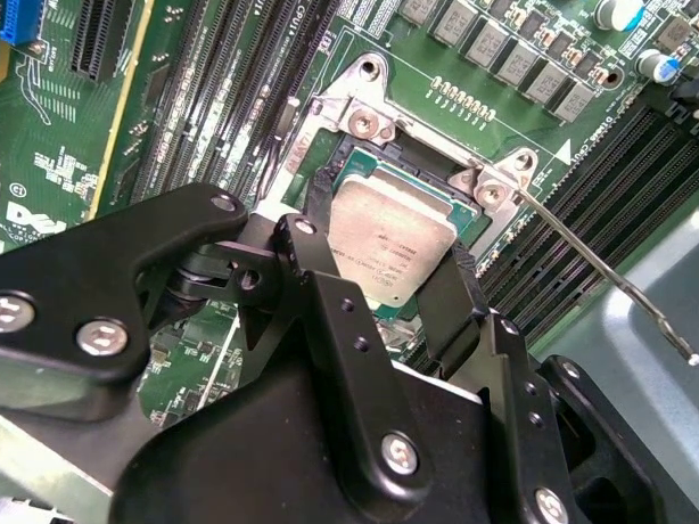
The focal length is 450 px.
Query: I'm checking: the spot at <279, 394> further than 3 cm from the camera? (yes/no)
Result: yes
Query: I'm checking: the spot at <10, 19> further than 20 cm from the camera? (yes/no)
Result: no
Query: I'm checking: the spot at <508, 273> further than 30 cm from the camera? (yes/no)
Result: no
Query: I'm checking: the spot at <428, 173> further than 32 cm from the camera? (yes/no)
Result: no
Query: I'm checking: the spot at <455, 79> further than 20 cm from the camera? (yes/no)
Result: no
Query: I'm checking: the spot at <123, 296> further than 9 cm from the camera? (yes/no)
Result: no
